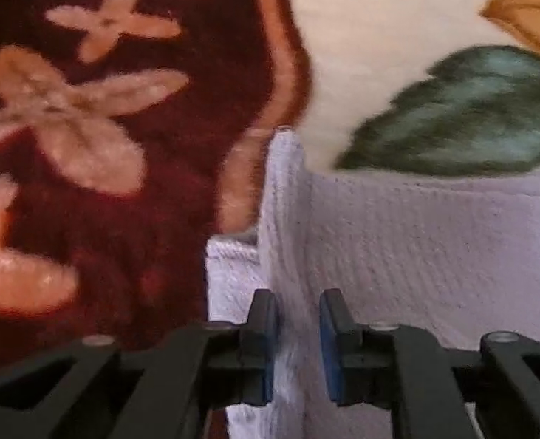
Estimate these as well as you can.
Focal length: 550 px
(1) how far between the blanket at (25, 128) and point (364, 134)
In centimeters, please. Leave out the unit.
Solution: 19.3
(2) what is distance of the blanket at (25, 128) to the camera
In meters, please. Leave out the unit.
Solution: 0.272
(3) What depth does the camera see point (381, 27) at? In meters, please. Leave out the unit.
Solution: 0.409
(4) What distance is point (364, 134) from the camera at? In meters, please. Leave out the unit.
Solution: 0.317
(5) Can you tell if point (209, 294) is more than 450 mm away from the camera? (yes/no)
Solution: No.
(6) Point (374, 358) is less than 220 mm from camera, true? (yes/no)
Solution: Yes.
